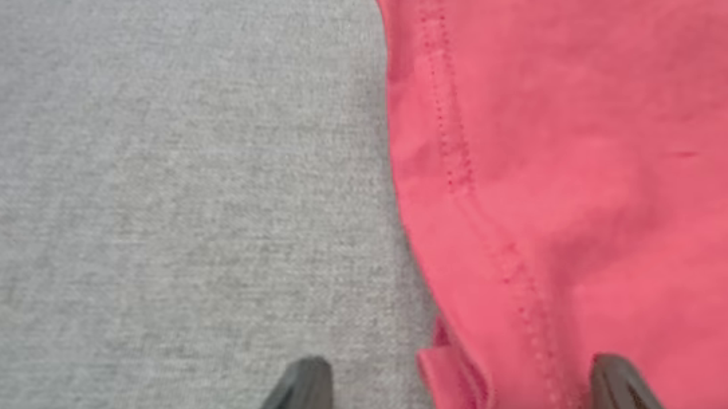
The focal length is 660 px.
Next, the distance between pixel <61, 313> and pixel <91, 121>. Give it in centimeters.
Close to 6.0 cm.
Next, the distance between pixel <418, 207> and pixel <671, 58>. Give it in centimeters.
Close to 8.6 cm.
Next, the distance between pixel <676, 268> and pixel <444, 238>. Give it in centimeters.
Close to 4.6 cm.
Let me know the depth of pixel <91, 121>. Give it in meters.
0.165 m from the camera.
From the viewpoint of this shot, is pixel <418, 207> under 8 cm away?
Nope.
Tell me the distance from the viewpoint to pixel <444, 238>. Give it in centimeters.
It's roughly 12.0 cm from the lens.
